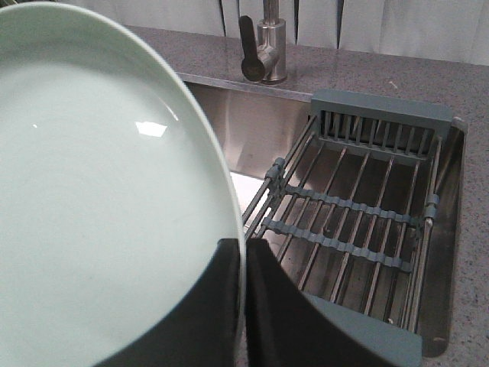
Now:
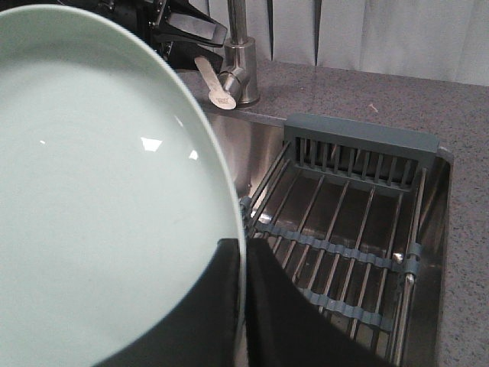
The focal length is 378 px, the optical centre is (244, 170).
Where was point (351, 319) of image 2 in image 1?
[375, 262]
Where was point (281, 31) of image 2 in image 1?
[306, 17]
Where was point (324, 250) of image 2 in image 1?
[348, 208]
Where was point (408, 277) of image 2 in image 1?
[427, 220]
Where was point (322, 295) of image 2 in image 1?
[348, 244]
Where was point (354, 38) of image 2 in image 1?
[374, 23]
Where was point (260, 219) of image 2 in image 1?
[290, 183]
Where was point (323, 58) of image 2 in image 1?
[345, 42]
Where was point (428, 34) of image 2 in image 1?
[444, 19]
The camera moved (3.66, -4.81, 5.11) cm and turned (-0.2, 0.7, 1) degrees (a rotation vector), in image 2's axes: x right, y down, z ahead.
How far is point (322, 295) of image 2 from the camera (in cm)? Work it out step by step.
Same point in image 1: (348, 244)
Lens distortion: small
With the camera's turn undone = (348, 244) rotated by (0.2, -0.7, -1) degrees = (344, 241)
Parallax in y = 241 - 295 = -54 px
Pixels from centre = 241 - 170 = 71 px
Depth = (focal length * move down - pixels from centre * move ahead) / parallax = (378 * (-4.81) - 71 * 5.11) / (-54) = (-1818.18 - 362.81) / (-54) = -2180.99 / (-54) = 40.4 cm
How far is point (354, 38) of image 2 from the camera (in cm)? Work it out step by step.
Same point in image 1: (374, 23)
Lens distortion: small
With the camera's turn undone = (374, 23) rotated by (0.2, -0.7, -1) degrees = (366, 20)
Parallax in y = 20 - 38 = -18 px
Pixels from centre = 20 - 170 = -150 px
Depth = (focal length * move down - pixels from centre * move ahead) / parallax = (378 * (-4.81) - (-150) * 5.11) / (-18) = (-1818.18 - (-766.5)) / (-18) = -1051.68 / (-18) = 58.4 cm
